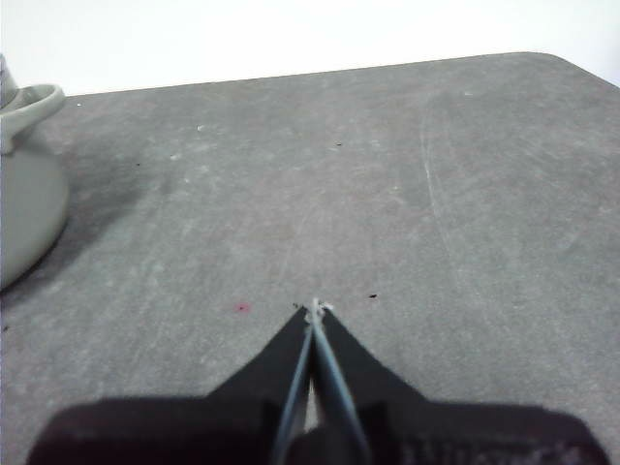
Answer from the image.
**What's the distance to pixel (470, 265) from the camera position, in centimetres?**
It's roughly 31.6 cm from the lens.

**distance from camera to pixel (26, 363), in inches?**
10.7 in or so.

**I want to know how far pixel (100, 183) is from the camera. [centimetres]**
Pixel (100, 183) sits about 45.9 cm away.

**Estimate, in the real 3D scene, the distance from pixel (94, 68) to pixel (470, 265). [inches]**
Roughly 26.3 in.

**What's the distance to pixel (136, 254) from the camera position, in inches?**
14.0 in, roughly.

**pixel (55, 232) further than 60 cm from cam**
no

